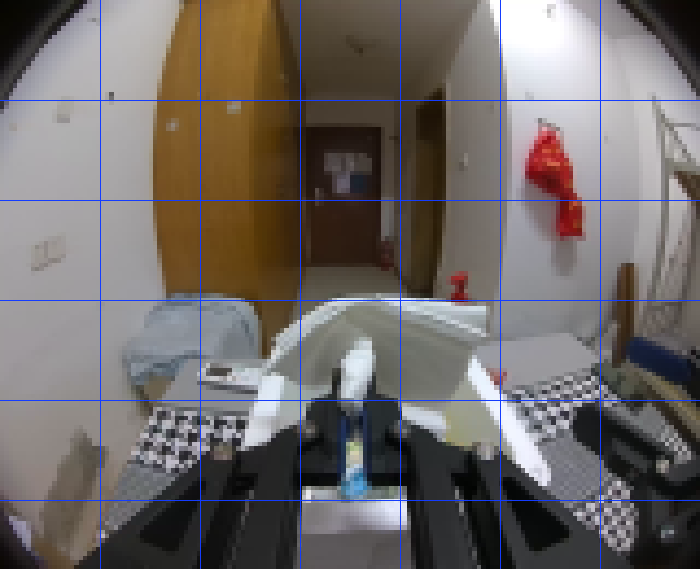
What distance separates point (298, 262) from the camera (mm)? Around 2895 millimeters
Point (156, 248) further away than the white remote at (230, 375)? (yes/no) Yes
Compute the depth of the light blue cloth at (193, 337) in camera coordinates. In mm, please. Around 985 millimeters
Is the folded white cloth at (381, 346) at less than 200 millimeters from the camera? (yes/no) Yes
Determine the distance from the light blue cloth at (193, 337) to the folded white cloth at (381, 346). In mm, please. Around 1107 millimeters
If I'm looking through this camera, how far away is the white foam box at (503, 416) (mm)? Around 150 millimeters
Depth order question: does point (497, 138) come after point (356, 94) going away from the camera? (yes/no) No
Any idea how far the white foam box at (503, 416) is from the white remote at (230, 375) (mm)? Around 404 millimeters
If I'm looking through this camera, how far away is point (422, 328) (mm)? Around 118 millimeters
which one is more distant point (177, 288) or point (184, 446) Point (177, 288)
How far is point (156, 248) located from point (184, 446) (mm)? Around 1316 millimeters
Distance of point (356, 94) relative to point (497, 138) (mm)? Around 2815 millimeters
